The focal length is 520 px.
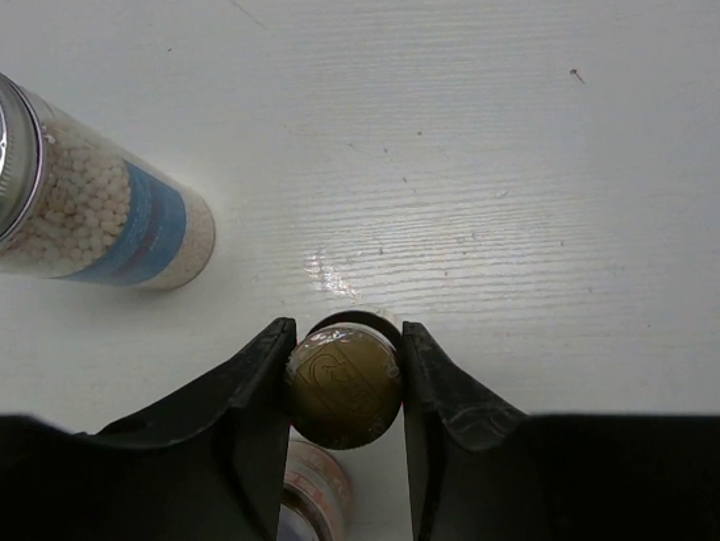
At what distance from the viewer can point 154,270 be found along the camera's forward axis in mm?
232

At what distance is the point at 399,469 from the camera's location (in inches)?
10.23

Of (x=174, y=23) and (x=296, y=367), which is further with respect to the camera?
(x=174, y=23)

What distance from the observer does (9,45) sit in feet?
0.995

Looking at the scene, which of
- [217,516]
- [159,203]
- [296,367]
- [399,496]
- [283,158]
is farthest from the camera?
[283,158]

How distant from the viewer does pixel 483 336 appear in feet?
0.863

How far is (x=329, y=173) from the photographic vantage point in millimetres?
279

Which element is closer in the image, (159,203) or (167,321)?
(159,203)

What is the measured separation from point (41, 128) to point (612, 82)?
26.3cm

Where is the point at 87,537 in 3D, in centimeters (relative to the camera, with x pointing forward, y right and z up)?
(4.6, -2.5, -2.4)

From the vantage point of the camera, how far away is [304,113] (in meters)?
0.283

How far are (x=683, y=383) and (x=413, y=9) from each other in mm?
242

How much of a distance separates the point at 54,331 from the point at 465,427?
27.9 centimetres

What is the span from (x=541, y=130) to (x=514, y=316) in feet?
0.325

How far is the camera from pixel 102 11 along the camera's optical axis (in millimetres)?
300

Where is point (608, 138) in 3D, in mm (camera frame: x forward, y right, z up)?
(268, 131, 69)

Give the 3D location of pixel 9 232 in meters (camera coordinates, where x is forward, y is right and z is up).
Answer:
(0.145, -0.098, 0.011)

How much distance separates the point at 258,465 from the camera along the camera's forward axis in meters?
0.098

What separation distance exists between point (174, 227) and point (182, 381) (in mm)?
91

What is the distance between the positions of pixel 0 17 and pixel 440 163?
10.73 inches

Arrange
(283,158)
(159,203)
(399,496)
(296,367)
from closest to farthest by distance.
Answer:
(296,367)
(159,203)
(399,496)
(283,158)

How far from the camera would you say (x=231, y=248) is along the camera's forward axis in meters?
0.279

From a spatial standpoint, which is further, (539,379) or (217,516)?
(539,379)
